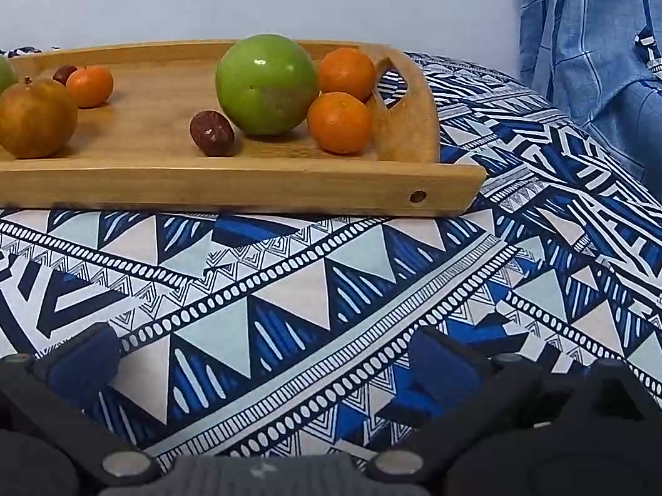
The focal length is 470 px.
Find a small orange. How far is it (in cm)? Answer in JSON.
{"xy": [338, 119], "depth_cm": 23.7}
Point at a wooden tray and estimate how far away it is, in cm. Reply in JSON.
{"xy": [161, 85], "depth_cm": 35.5}
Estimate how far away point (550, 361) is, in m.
0.149
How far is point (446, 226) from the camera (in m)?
0.213
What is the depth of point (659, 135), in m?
0.331
